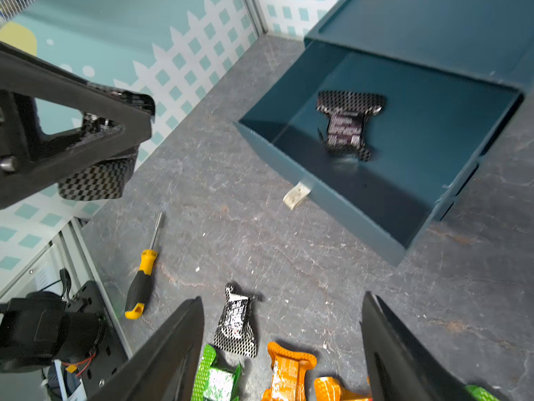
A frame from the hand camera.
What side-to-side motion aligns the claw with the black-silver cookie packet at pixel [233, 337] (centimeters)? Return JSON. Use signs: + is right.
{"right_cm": -6.7}

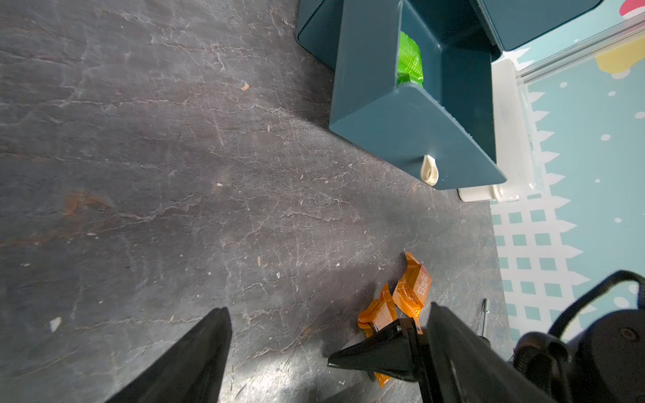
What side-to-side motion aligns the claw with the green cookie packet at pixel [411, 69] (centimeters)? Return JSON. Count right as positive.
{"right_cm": 8.5}

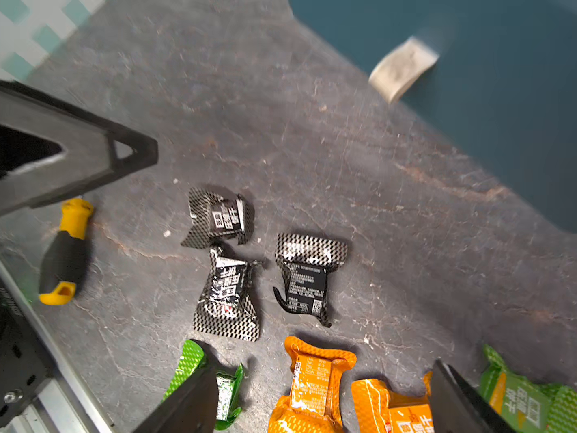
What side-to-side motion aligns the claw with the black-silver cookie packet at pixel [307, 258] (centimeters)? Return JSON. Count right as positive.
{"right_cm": -1.3}

